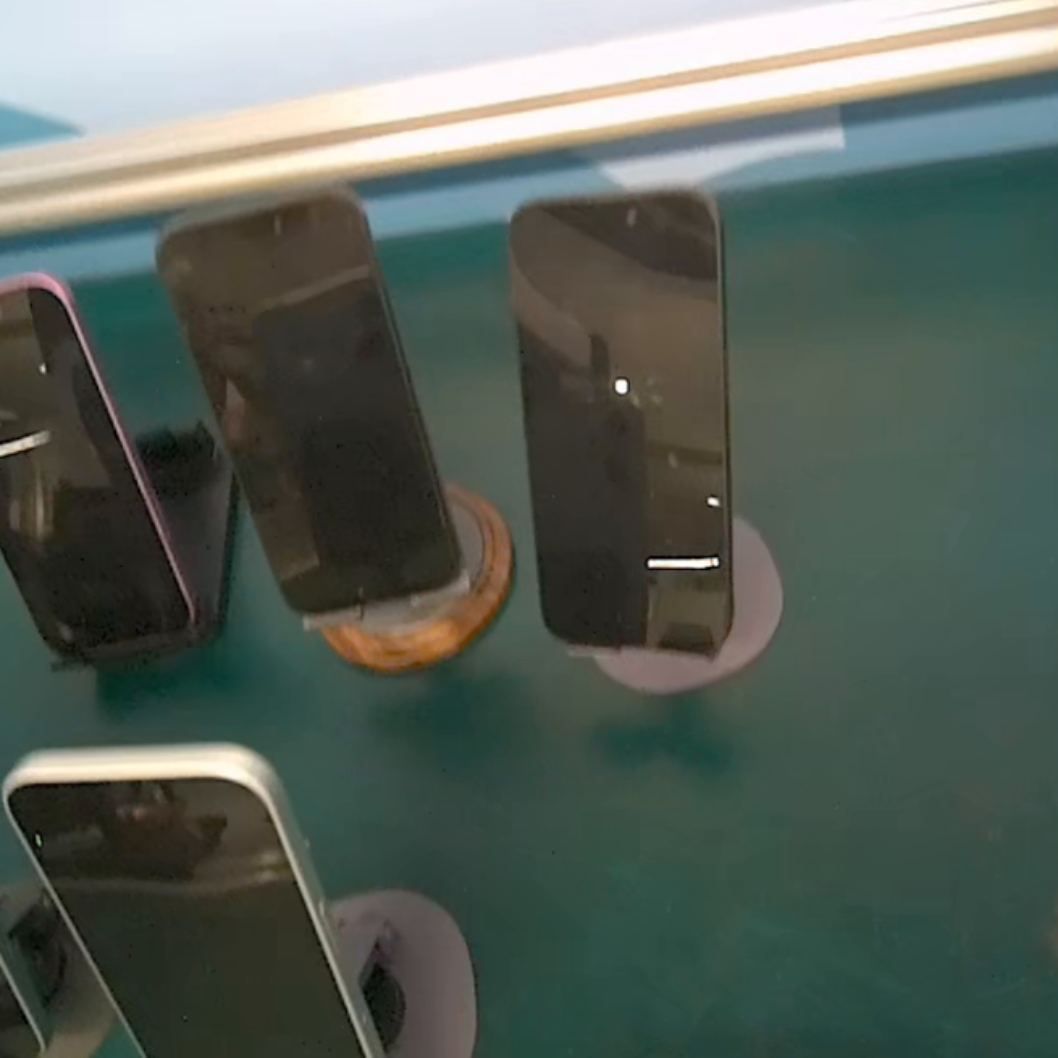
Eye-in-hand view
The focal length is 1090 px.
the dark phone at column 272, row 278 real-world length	5.6 in
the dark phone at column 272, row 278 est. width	2.8 in
